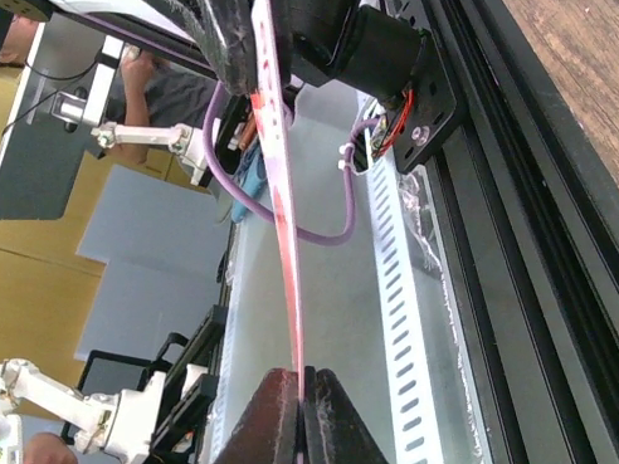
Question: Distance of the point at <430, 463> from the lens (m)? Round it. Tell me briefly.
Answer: The estimated depth of the point at <430, 463> from the camera is 0.26 meters.

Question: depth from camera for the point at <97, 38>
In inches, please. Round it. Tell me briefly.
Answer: In camera coordinates, the point at <97, 38> has a depth of 31 inches.

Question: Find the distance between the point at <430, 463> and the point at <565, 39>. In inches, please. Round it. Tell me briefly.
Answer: The estimated distance from the point at <565, 39> to the point at <430, 463> is 9 inches.

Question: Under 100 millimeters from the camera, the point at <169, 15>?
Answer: No.

